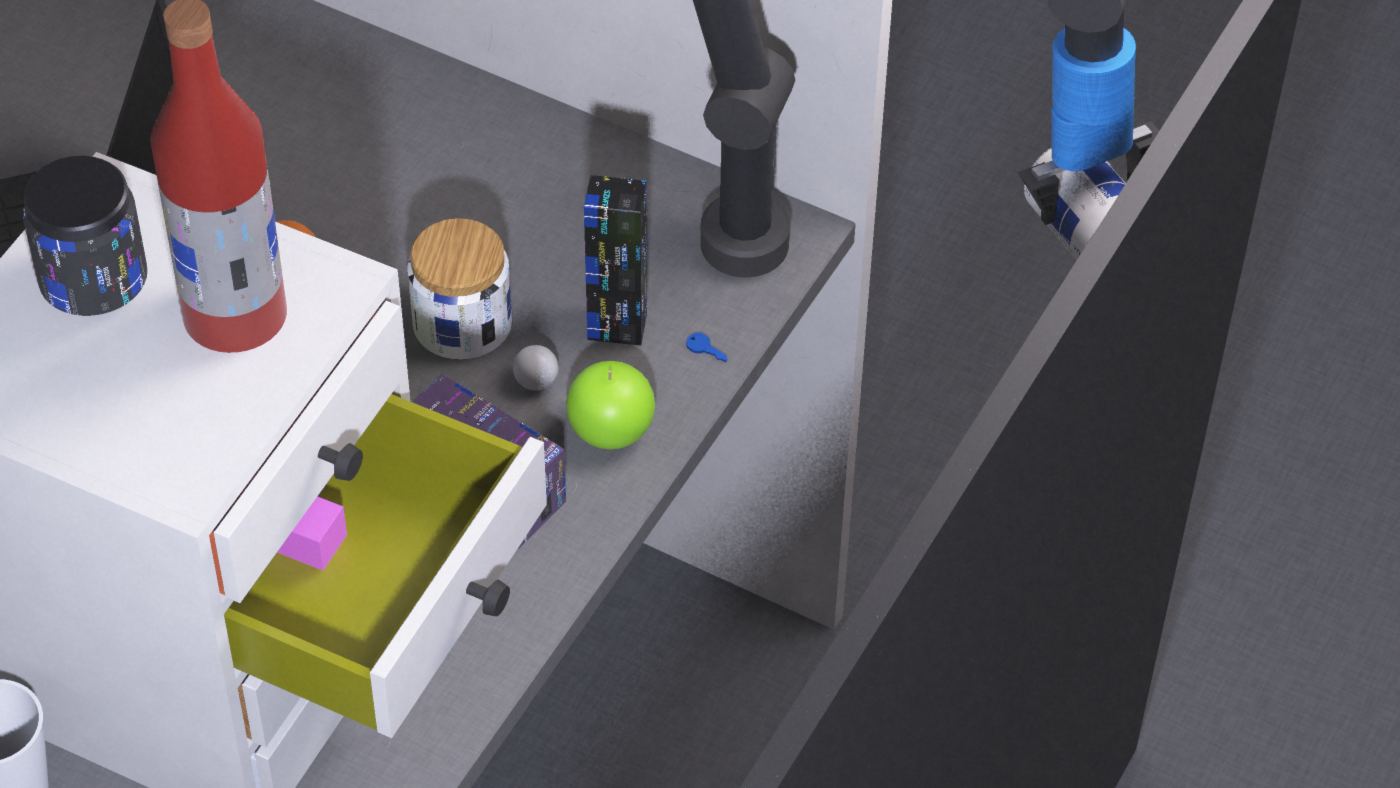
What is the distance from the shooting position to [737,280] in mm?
2819

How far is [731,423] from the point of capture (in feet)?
10.47

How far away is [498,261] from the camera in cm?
269.8

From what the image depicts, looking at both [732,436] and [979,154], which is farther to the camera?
[979,154]

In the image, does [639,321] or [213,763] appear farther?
[639,321]

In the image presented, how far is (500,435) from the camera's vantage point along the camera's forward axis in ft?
8.56

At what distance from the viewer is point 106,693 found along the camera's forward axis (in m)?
2.39

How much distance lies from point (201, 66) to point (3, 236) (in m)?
0.83

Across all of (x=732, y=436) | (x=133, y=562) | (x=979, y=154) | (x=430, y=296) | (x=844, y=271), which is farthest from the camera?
(x=979, y=154)

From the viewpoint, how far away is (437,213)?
286.7cm

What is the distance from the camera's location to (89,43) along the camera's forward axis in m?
3.00

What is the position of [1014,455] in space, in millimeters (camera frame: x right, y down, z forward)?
(216, 42, 2134)

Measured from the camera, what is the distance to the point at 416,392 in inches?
107.59

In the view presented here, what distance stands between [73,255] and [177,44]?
9.32 inches

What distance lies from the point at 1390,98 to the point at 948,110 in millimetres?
554

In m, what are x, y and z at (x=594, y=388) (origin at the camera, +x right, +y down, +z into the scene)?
(-0.090, -0.005, 2.650)

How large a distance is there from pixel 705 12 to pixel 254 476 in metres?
0.63
